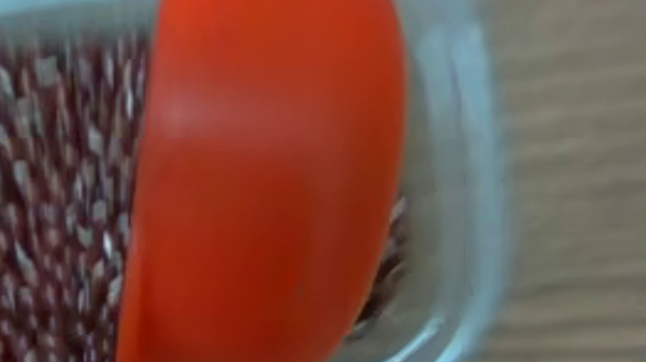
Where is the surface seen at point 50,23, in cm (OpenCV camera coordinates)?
(-6.9, -4.1, 19.9)

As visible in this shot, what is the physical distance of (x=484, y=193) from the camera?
25.9cm

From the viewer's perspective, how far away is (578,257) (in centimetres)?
26.4

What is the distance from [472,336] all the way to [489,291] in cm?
1.5

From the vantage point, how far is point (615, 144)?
0.873 ft

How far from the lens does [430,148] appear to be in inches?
10.12

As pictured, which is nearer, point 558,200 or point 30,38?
point 30,38

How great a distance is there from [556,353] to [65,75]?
0.170m

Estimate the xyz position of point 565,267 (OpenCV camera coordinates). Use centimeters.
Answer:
(7.1, 2.7, 26.3)

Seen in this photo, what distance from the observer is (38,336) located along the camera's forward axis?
204mm

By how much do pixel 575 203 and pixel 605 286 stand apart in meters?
0.027

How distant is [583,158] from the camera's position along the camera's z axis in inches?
10.41

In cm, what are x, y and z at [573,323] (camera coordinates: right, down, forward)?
(7.4, 4.5, 26.4)

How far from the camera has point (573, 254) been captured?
26.4 centimetres

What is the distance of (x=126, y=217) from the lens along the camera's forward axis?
21.3cm

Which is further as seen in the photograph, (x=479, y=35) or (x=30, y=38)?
(x=479, y=35)

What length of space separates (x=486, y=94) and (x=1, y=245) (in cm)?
15.0

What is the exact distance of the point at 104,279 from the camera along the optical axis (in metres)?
0.210

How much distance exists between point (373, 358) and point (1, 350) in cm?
11.4

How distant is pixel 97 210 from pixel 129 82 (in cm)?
3.5
